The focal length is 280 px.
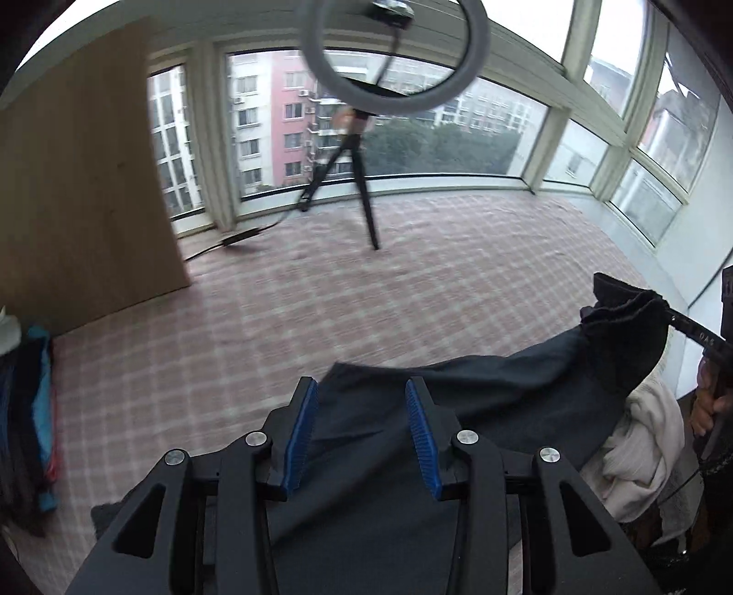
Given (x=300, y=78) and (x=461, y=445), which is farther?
(x=300, y=78)

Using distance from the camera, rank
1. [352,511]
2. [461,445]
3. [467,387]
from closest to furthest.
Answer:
[461,445] < [352,511] < [467,387]

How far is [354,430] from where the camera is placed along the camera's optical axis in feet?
0.91

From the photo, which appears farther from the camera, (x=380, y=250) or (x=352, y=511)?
(x=380, y=250)

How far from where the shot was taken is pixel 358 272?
42.2 cm

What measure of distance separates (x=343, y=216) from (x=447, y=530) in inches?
20.18

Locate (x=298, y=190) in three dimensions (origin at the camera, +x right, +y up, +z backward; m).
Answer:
(-0.133, 0.239, -0.525)

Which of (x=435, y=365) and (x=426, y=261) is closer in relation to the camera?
(x=435, y=365)

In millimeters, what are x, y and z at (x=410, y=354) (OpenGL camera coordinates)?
(59, -59, -347)

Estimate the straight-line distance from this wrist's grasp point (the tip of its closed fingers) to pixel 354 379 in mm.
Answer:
192

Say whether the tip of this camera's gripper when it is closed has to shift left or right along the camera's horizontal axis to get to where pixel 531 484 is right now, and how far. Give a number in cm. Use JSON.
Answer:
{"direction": "right", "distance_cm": 4.7}

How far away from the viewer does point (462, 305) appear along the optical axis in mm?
408

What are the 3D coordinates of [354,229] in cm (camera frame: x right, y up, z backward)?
(-1.5, 13.7, -48.3)

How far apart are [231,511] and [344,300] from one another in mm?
347

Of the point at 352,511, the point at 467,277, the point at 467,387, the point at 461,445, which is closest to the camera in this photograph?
the point at 461,445

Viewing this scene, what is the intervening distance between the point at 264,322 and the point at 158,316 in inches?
6.70

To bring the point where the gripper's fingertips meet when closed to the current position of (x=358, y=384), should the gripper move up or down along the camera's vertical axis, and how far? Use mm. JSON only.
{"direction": "down", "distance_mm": 53}

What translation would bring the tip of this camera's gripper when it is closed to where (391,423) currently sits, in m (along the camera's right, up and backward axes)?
(0.030, -0.091, -0.157)

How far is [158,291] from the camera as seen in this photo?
1.121 feet

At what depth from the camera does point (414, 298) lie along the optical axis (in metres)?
0.41

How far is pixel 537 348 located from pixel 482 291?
13.2 centimetres

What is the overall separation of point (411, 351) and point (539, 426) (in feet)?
0.66

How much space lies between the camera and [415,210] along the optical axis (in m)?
0.55

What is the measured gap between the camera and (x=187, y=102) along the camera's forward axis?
268 mm

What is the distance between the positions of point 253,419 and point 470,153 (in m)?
0.76

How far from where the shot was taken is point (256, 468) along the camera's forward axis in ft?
0.21

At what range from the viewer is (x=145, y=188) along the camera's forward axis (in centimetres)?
24.9
